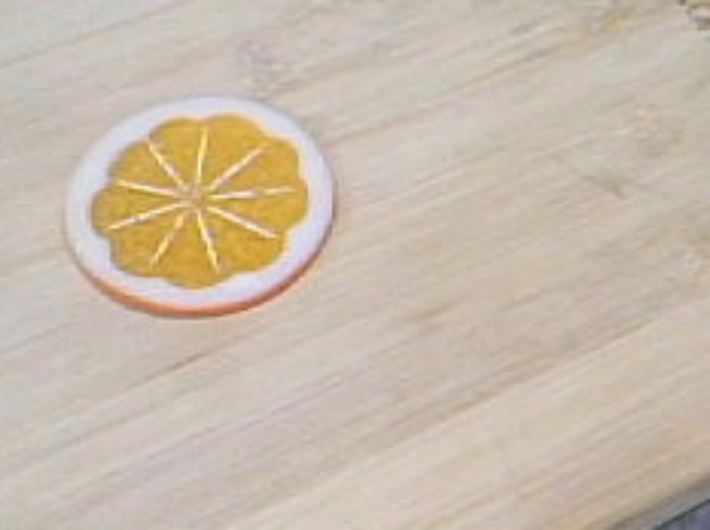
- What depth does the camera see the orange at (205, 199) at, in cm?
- about 32.6 cm
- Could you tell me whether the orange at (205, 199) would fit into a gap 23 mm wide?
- no
